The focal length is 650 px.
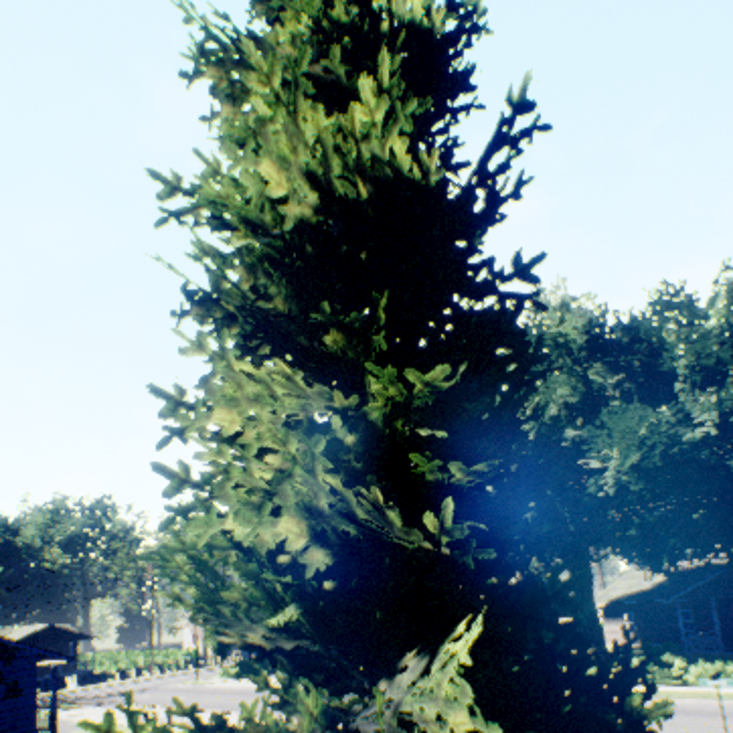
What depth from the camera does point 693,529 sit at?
33631 millimetres

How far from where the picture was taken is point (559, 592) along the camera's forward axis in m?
7.21

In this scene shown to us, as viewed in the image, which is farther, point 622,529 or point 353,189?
point 622,529

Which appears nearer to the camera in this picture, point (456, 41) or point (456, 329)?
point (456, 329)

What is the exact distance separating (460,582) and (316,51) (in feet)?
24.3

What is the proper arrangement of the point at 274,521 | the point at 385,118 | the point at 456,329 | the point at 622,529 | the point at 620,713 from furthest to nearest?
the point at 622,529
the point at 385,118
the point at 456,329
the point at 620,713
the point at 274,521

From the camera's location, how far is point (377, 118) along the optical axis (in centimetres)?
791

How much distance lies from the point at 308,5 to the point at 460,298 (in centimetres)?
418

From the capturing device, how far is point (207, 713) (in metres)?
29.0

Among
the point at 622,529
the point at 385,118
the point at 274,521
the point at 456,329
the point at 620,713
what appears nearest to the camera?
the point at 274,521

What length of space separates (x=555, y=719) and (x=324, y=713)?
240 centimetres

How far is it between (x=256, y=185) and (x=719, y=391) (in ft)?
108

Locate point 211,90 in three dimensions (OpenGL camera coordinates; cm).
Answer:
(-231, 408, -1084)

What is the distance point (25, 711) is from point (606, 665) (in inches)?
1002

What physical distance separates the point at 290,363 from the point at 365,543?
2.93 meters

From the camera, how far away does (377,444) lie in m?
7.73

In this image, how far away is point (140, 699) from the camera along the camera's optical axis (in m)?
46.7

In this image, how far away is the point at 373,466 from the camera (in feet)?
25.9

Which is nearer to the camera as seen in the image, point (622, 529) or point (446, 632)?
point (446, 632)

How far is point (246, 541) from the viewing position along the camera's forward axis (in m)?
6.45

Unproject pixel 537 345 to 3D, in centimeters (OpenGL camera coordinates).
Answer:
(220, 22, -828)

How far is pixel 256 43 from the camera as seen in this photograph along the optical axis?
30.3 ft

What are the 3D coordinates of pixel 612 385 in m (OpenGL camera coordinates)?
(14.13, -1.28, -36.50)
